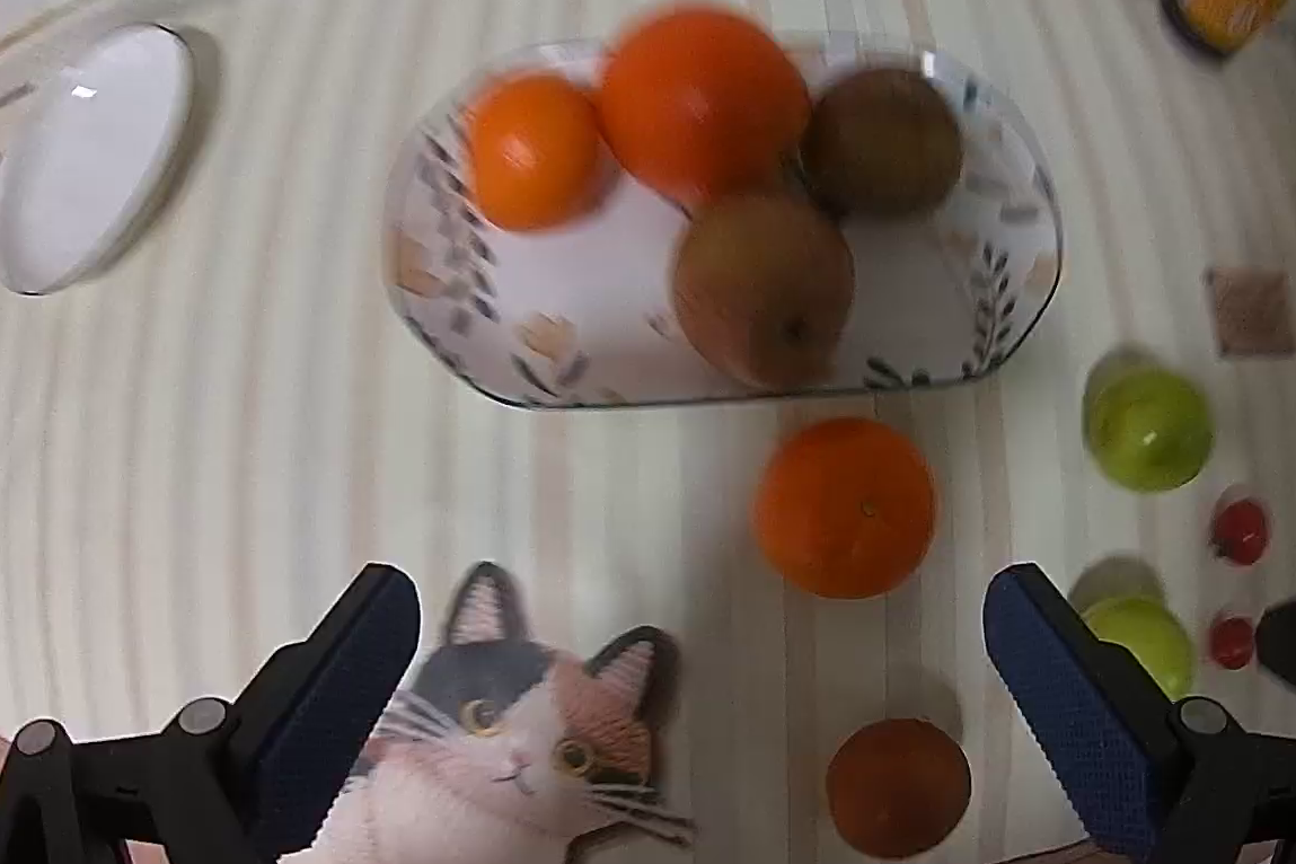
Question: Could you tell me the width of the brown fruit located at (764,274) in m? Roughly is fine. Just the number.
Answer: 0.06

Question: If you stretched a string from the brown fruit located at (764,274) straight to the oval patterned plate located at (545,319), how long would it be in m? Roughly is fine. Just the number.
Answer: 0.10

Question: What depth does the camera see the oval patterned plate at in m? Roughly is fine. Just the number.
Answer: 0.27

